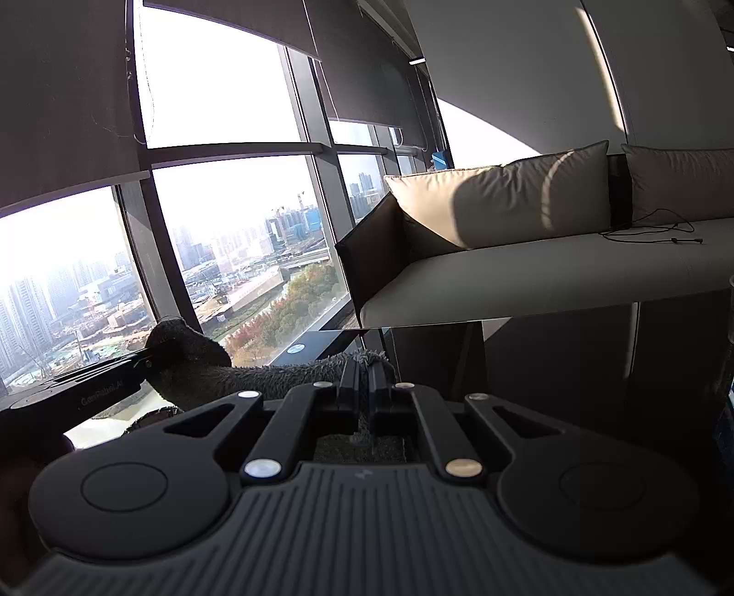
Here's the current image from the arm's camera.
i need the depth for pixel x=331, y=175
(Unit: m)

about 2.336 m

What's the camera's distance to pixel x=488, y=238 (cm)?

about 132.1 cm

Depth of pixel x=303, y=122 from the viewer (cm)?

about 221.2 cm

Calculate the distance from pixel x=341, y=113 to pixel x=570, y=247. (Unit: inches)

about 79.8 in

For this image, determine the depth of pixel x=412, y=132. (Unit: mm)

about 4296 mm

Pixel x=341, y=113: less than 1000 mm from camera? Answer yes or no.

no

